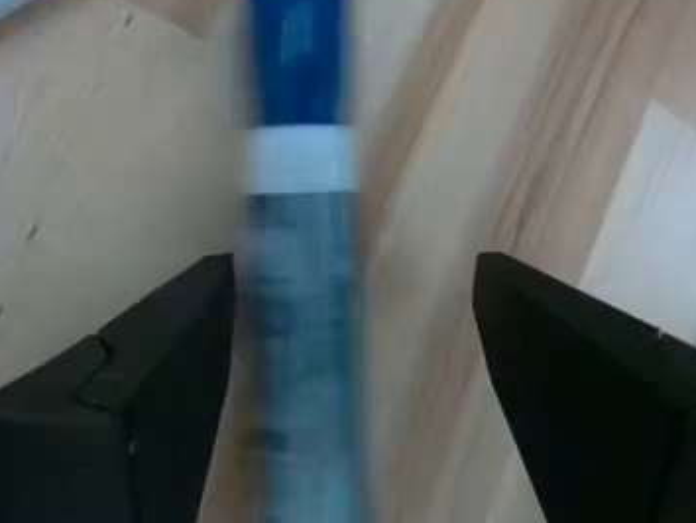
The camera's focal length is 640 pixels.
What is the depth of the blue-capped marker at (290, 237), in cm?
9.8
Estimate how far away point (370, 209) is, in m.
0.107
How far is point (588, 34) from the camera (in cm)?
11.8
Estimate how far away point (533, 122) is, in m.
0.115
